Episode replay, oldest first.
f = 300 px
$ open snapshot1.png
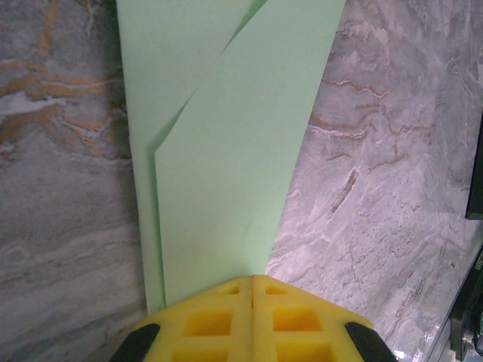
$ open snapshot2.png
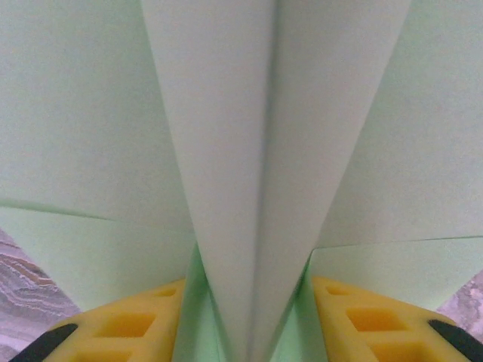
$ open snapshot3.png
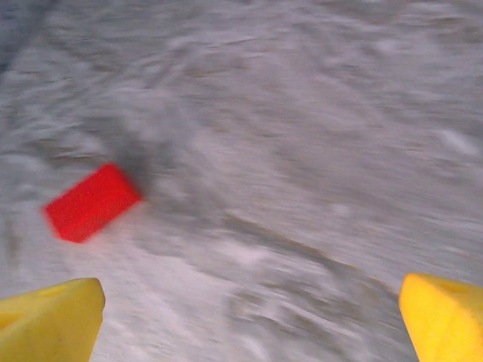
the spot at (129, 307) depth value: 214 millimeters
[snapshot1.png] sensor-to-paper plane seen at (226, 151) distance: 79 millimeters
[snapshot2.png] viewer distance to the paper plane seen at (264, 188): 76 millimeters
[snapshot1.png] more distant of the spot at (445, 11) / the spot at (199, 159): the spot at (445, 11)
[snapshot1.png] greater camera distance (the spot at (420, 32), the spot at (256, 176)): the spot at (420, 32)
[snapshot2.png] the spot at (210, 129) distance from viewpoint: 76 millimeters
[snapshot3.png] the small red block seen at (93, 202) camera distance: 216 millimeters
